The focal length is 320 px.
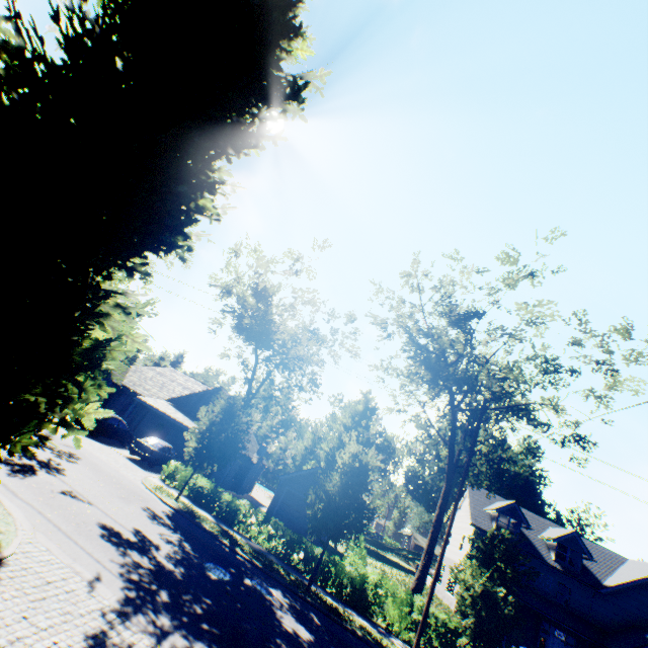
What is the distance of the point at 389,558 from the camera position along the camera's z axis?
1949 inches

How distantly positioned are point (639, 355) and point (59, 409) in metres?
22.9

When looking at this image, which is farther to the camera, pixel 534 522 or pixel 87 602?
pixel 534 522

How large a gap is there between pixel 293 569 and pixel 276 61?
69.4 ft

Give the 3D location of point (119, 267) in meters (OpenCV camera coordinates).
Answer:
(-3.88, -1.07, 6.17)

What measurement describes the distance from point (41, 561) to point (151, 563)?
343 centimetres

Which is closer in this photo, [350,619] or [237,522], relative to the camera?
[350,619]

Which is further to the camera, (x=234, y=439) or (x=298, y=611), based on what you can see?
(x=234, y=439)

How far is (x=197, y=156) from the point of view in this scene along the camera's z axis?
22.9 ft

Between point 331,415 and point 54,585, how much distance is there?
248 ft

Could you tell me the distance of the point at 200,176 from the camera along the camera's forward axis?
20.2ft

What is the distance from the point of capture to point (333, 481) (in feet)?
55.0

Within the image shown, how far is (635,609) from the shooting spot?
26.2 metres

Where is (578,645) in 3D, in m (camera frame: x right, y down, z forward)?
(20.04, 25.30, 25.50)

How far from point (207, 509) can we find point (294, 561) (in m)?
5.88

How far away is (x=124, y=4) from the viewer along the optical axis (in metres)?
6.02

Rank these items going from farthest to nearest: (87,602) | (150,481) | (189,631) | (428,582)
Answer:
(428,582), (150,481), (189,631), (87,602)

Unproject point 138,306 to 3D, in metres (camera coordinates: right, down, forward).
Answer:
(-3.53, -0.34, 6.16)

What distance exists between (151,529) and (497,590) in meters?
13.9

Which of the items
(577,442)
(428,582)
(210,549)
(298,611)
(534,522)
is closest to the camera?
(298,611)

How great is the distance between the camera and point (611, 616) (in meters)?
26.2

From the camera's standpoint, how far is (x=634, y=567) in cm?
2922

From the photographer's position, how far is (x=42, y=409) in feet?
18.8
